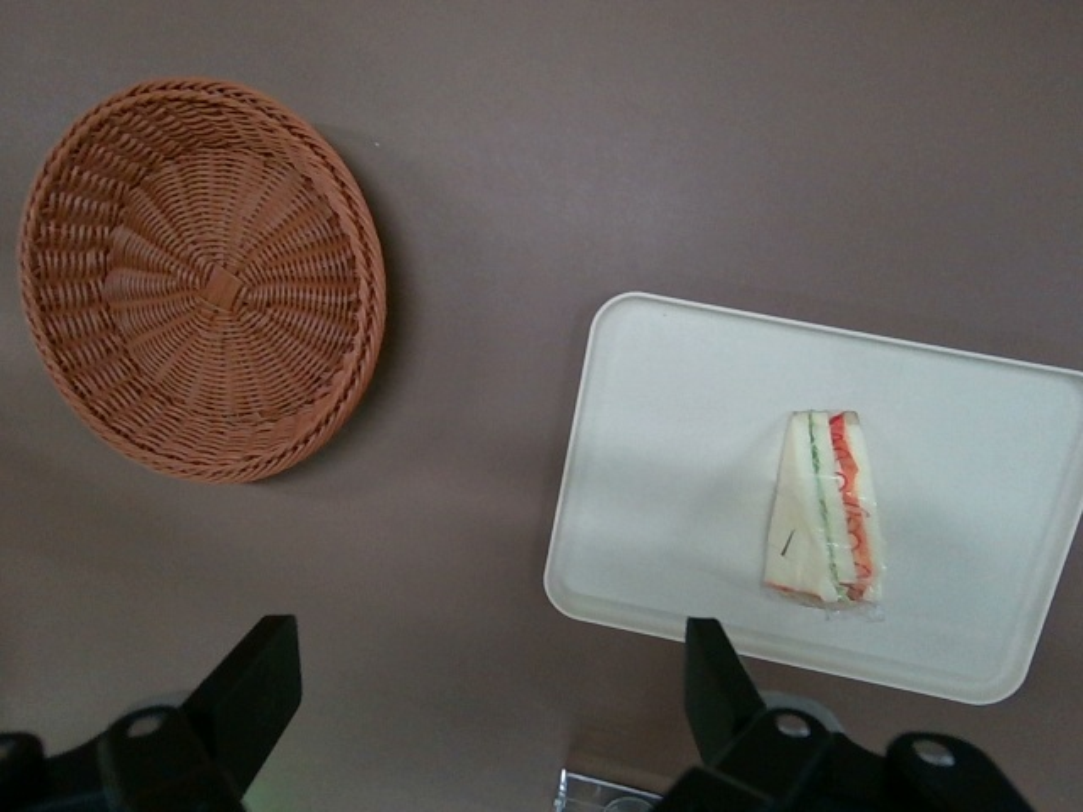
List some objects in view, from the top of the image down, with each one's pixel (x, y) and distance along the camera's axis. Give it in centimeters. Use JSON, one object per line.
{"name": "brown wicker basket", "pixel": [203, 271], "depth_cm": 51.8}
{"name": "white tray", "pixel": [664, 504], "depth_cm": 51.7}
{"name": "clear plastic object", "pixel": [824, 543], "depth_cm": 45.5}

